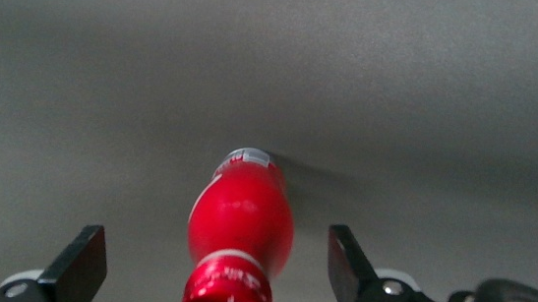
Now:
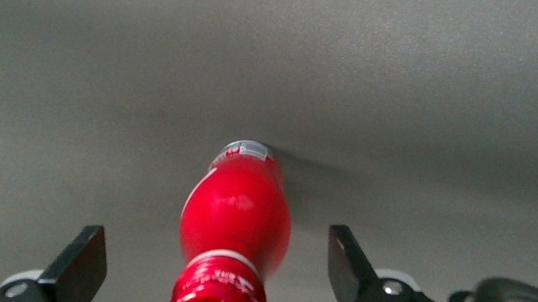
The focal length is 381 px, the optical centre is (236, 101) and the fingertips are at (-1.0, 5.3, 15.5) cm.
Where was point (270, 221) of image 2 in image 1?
[274, 224]
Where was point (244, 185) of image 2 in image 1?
[248, 190]
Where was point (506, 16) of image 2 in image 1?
[497, 26]
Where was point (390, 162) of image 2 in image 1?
[390, 168]
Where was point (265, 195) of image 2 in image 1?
[268, 199]
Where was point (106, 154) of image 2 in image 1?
[113, 163]
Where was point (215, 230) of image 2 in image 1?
[222, 232]
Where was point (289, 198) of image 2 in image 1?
[292, 202]
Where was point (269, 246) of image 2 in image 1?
[273, 247]
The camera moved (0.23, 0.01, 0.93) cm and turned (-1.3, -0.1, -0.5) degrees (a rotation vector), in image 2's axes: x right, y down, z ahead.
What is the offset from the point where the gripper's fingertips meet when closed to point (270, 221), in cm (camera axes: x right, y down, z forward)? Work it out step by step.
Same point in image 1: (274, 224)
Lens distortion: small
With the camera's turn undone = (274, 224) rotated by (1.3, 0.1, 0.5) degrees = (273, 215)
Disparity in y = 215 - 221 = -6 px, too small to triangulate
Depth by eye ≈ 14.7 cm
Right of the camera = (x - centre x) * depth / focal length = (270 - 236) * 14.7 / 381 = 1.3 cm
Down from the camera = (y - centre y) * depth / focal length = (221 - 101) * 14.7 / 381 = 4.6 cm
From the fingertips = (right, down, depth) - fingertips = (1.3, 4.6, 14.7) - (-1.0, 5.3, 15.5) = (2.3, -0.7, -0.8) cm
Would the fingertips close on that exact spot? maybe
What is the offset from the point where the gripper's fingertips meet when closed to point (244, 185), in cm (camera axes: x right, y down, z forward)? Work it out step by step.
Same point in image 1: (248, 190)
Lens distortion: small
With the camera's turn undone = (248, 190) rotated by (1.3, 0.1, 0.5) degrees = (248, 181)
Disparity in x = 248 - 244 = 4 px, too small to triangulate
Depth by eye ≈ 15.5 cm
Right of the camera = (x - centre x) * depth / focal length = (244 - 236) * 15.5 / 381 = 0.3 cm
Down from the camera = (y - centre y) * depth / focal length = (185 - 101) * 15.5 / 381 = 3.4 cm
From the fingertips = (right, down, depth) - fingertips = (0.3, 3.4, 15.5) - (-1.0, 5.3, 15.5) = (1.3, -1.9, 0.0) cm
Would the fingertips close on that exact spot? no
